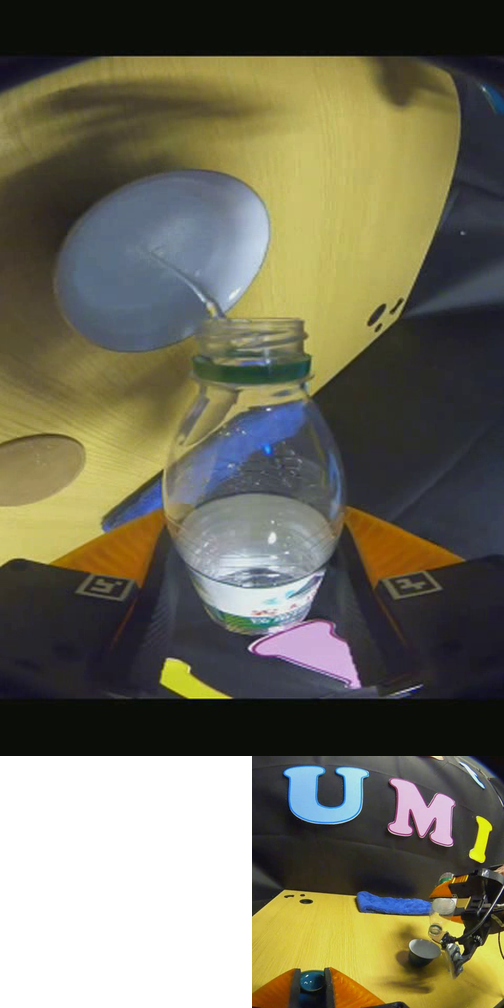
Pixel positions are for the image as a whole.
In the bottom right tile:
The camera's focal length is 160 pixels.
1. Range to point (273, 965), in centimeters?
20.1 centimeters
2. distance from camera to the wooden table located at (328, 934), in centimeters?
37.3 centimeters
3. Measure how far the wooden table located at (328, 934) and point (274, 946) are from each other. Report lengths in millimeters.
148 millimeters
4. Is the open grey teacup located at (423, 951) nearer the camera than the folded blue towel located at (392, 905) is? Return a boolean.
true
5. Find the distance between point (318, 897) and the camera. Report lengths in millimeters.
627 millimeters
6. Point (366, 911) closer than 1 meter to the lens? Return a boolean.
true
